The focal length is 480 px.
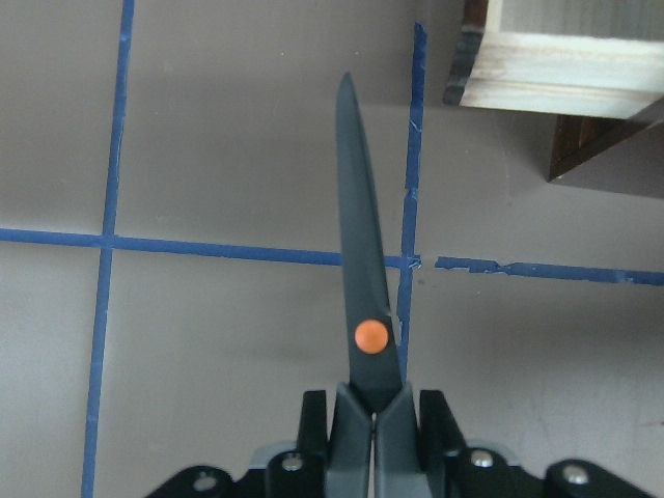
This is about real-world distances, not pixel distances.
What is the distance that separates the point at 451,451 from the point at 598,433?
11.77 inches

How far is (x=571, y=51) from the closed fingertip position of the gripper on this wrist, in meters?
0.175

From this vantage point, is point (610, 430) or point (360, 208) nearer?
point (360, 208)

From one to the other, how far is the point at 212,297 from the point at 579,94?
0.287m

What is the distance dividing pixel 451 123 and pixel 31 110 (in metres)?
0.347

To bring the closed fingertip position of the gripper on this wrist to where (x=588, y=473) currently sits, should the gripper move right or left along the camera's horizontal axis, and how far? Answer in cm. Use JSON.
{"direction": "right", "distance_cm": 4.3}

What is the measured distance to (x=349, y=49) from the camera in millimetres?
382

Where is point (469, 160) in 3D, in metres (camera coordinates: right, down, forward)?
(0.103, -0.068, 0.370)

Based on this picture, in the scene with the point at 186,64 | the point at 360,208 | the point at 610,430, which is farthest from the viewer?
the point at 186,64

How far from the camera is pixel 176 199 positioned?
388mm

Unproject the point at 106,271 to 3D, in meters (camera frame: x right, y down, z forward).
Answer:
(-0.187, 0.019, 0.390)

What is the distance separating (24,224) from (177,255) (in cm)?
13.5

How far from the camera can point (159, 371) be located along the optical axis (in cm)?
38.3

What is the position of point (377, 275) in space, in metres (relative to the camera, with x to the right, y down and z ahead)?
(0.013, 0.009, 0.154)

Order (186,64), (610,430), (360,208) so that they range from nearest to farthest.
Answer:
(360,208)
(610,430)
(186,64)

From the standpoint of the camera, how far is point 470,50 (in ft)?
0.725

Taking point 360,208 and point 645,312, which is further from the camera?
point 645,312

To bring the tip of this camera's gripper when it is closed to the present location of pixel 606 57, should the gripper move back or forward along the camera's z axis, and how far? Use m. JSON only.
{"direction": "forward", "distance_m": 0.045}

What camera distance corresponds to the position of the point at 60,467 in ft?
1.266

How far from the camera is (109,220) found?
1.284 ft

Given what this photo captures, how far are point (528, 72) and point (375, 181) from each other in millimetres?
164

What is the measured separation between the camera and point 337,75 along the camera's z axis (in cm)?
38.2

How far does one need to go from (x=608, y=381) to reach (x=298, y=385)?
0.762 ft

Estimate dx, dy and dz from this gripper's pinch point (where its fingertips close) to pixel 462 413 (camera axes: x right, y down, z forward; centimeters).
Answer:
(8.3, 6.7, 20.2)

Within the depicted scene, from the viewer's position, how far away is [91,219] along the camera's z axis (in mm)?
393

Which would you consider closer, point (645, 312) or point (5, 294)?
point (645, 312)

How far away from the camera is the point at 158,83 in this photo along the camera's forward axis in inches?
15.51
